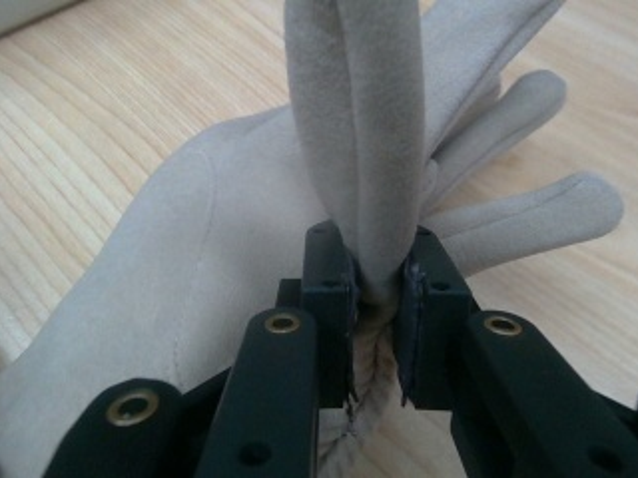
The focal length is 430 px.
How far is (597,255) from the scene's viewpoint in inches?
5.92

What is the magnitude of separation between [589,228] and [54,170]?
0.606ft

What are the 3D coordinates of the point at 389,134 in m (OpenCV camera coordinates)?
(0.011, -0.017, 0.068)

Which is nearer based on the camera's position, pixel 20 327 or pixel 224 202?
pixel 224 202

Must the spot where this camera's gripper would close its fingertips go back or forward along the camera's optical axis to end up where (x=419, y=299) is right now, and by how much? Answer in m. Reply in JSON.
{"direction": "back", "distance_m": 0.037}

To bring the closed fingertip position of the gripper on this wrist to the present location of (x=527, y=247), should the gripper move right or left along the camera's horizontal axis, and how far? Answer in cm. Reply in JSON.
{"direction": "right", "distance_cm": 3.9}

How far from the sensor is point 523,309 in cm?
14.1

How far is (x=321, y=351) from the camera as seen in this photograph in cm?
7.5

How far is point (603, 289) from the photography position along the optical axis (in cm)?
14.4

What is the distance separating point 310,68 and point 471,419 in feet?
0.20

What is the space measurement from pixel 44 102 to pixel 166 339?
158 mm

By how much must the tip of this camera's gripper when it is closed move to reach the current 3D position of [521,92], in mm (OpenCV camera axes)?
(47, -48, 8)

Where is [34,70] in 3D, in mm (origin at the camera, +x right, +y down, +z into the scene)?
(-133, -79, 203)

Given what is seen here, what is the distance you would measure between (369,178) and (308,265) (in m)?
0.02

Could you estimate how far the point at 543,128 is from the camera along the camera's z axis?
18.1cm

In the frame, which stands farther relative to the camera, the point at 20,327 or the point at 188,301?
the point at 20,327

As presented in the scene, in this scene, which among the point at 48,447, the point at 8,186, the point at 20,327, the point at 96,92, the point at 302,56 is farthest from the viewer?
the point at 96,92

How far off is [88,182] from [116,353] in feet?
0.33

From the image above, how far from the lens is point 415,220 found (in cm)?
8.3

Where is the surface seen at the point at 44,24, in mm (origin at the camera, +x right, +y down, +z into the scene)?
(-139, -109, 220)

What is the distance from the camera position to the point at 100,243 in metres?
0.16

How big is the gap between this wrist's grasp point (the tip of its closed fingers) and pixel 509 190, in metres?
0.09

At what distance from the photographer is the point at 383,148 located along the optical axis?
0.07 meters

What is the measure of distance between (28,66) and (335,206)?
0.656 feet

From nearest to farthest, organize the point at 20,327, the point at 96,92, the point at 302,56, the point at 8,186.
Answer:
the point at 302,56, the point at 20,327, the point at 8,186, the point at 96,92

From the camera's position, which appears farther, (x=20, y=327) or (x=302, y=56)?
(x=20, y=327)

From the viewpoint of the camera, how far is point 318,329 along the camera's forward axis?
0.245ft
